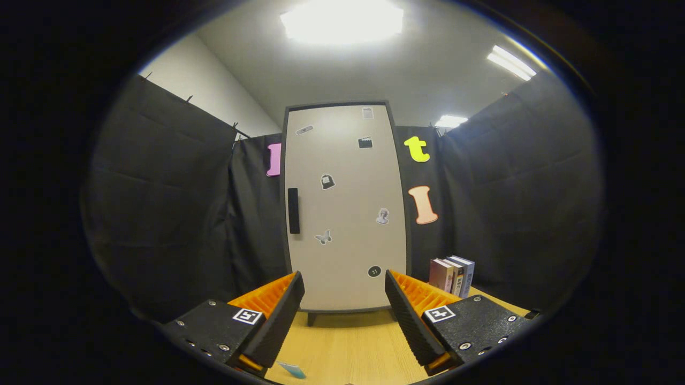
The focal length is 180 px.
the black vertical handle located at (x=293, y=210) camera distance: 47.5cm
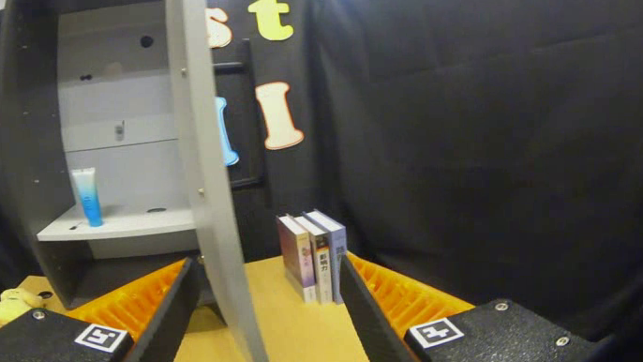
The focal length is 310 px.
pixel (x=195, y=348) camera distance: 51.8cm
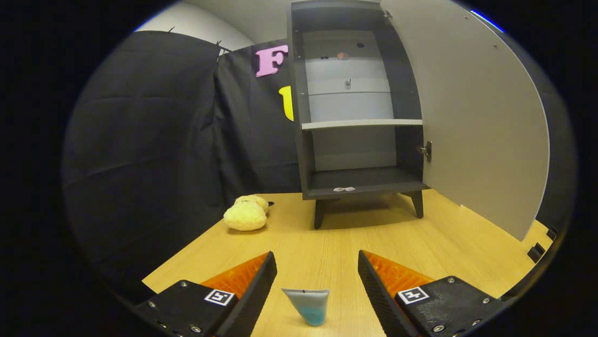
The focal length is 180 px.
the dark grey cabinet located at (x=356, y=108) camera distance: 64.5cm
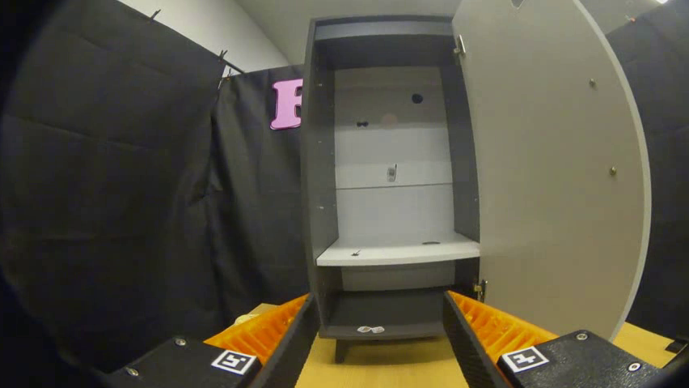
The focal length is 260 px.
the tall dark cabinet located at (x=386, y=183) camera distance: 75.9cm
